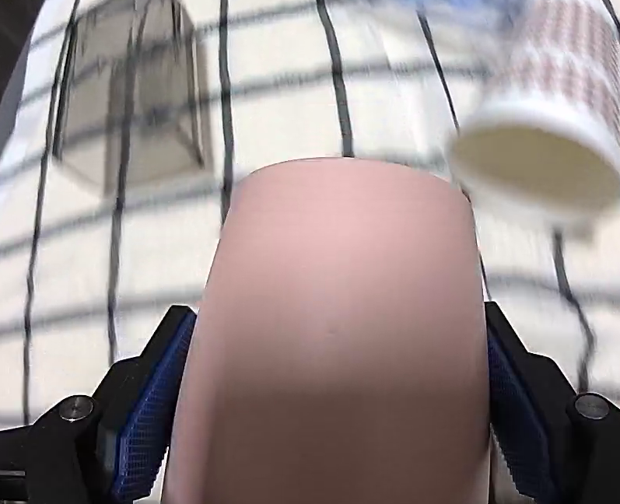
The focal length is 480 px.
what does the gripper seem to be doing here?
gripping a smooth pink object
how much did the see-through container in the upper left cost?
i can't tell its price from the photo.
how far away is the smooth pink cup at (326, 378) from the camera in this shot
Roughly 7.8 centimeters.
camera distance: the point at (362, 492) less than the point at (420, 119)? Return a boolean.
true
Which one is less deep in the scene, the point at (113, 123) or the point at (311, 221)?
The point at (311, 221), I think.
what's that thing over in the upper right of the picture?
a patterned cup on its side
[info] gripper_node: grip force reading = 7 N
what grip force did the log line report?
7 N
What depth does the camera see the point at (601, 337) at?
That's 18.2 centimeters.
